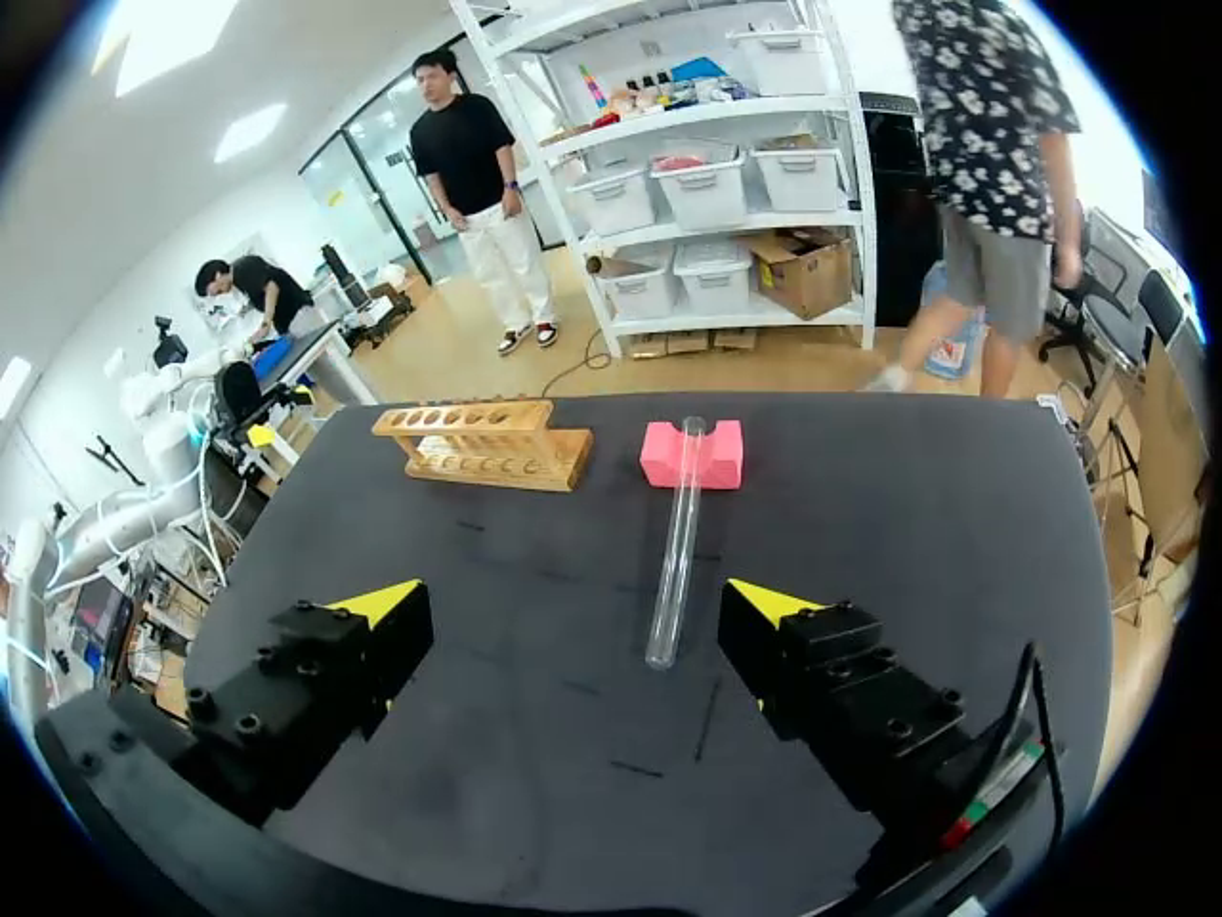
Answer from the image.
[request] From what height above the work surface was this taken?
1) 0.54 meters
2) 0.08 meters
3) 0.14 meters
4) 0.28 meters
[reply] 4) 0.28 meters
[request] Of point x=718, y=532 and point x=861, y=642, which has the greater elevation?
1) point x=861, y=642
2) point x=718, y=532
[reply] 1) point x=861, y=642
